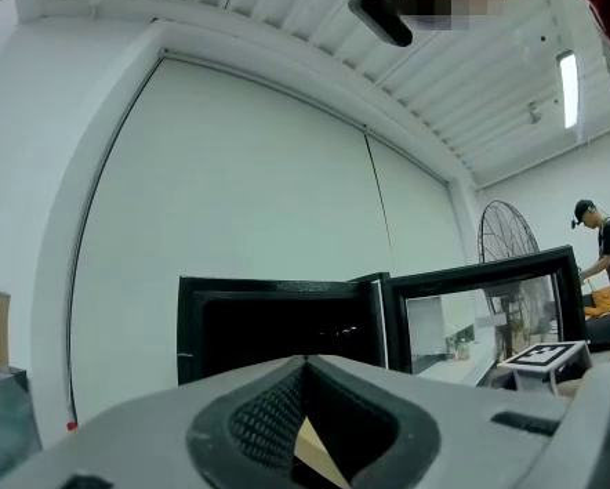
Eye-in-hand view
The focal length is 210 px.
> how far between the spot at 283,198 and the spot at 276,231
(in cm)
It's about 21.0 cm.
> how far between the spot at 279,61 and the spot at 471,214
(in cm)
It's about 298.3 cm.
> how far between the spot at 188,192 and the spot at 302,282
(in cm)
It's about 80.5 cm.
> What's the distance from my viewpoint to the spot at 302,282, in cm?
About 37.0 cm.
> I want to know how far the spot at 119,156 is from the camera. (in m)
It's about 0.746 m away.
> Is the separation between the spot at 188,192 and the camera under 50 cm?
no
